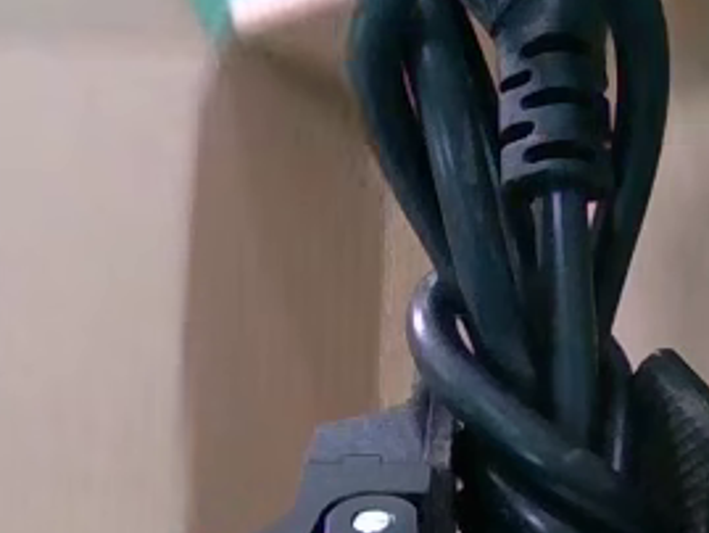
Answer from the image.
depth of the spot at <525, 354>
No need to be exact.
That's 14 centimetres.
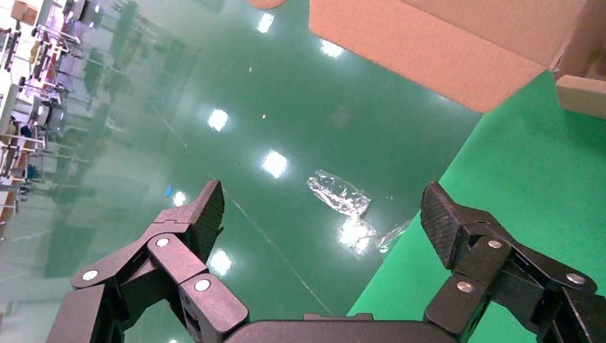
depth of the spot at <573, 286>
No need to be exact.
That's 9 centimetres.
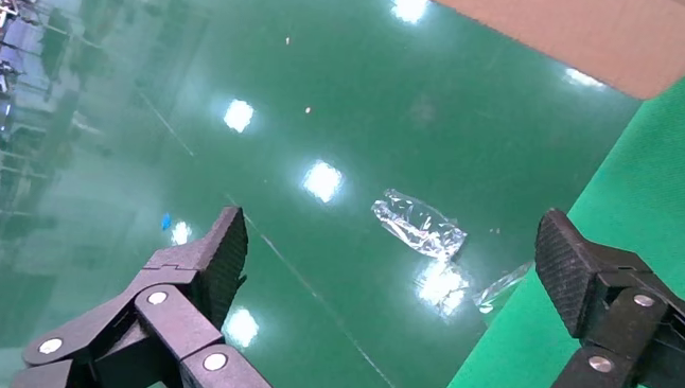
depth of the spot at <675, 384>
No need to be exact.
That's 10 centimetres.
